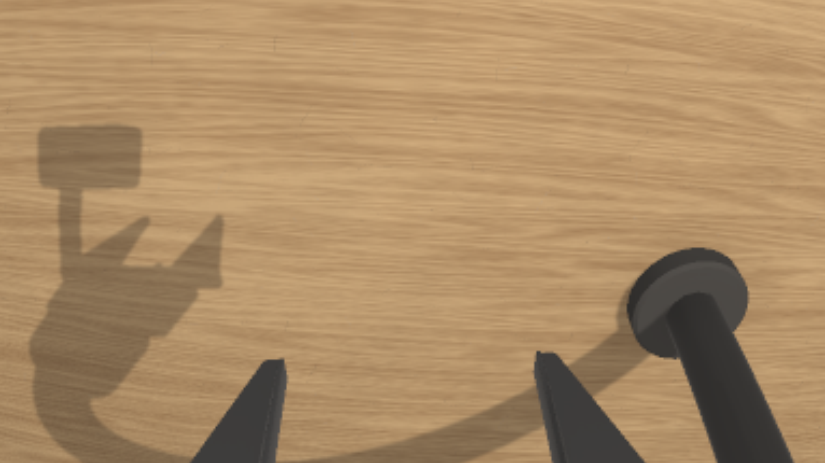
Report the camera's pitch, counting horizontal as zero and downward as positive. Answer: 58 deg
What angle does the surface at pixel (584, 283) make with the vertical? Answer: 90 deg
